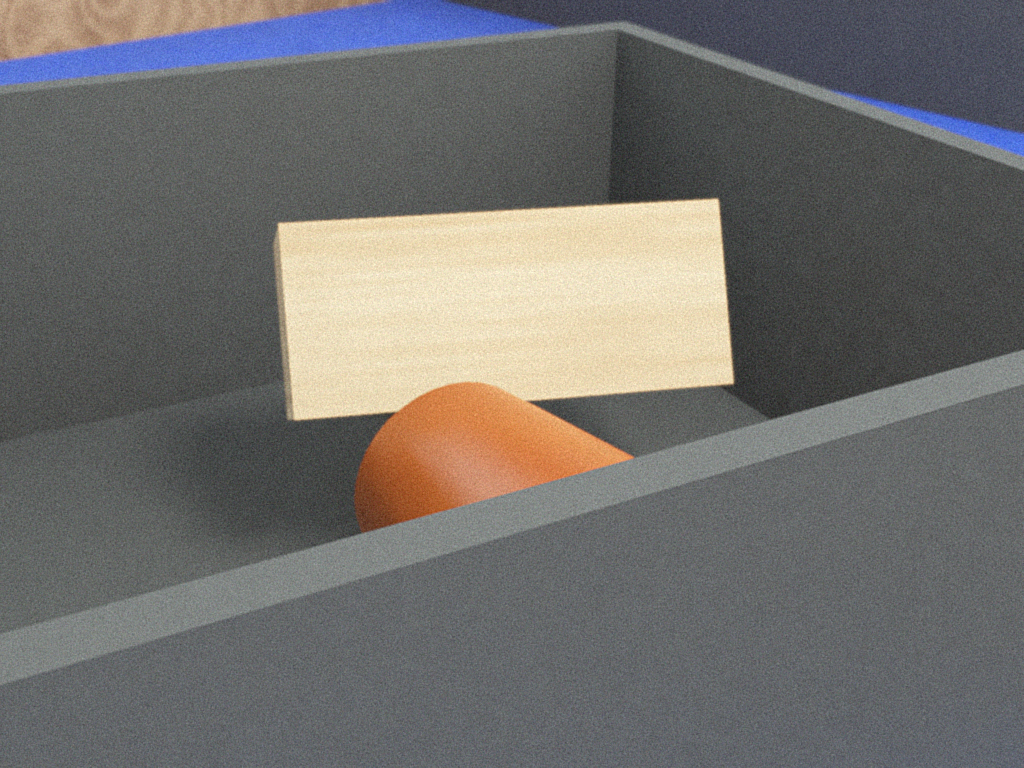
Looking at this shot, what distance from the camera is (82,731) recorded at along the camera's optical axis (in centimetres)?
18.1

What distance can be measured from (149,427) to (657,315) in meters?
0.194

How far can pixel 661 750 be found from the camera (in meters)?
0.244

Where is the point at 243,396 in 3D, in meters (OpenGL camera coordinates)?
(-0.097, -0.005, -0.502)

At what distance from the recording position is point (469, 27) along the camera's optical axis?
1092 mm

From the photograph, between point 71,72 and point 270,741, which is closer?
point 270,741

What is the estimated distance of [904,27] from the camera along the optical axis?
88.6 cm

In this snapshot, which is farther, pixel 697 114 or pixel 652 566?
pixel 697 114

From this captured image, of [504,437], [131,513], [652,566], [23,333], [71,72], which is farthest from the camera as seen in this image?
[71,72]

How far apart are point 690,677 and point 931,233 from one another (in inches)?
8.49

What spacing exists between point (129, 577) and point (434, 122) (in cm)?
20.1

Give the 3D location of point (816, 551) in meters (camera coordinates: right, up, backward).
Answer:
(0.054, -0.030, -0.244)

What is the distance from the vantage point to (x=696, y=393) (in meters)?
0.513

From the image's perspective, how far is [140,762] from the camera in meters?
0.188

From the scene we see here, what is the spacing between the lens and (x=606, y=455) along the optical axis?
31.7 centimetres

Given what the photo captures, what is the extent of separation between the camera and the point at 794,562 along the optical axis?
0.243 metres
